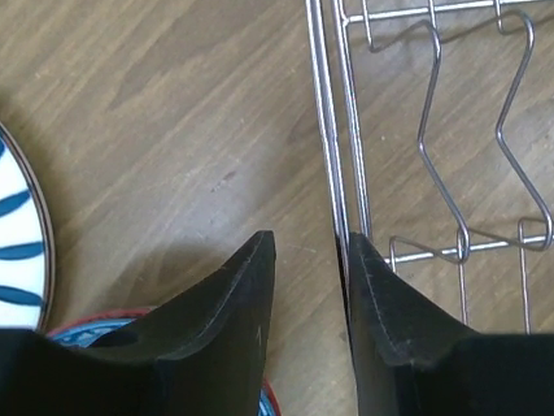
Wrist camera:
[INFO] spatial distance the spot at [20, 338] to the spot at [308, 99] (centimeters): 22.2
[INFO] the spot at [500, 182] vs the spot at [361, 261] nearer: spot at [361, 261]
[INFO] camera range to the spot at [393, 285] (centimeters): 10.0
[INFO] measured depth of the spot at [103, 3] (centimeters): 24.8
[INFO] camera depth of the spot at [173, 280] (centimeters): 26.4
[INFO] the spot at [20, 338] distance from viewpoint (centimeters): 3.8
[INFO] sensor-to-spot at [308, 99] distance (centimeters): 24.8
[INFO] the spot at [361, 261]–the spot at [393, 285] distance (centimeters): 1.7
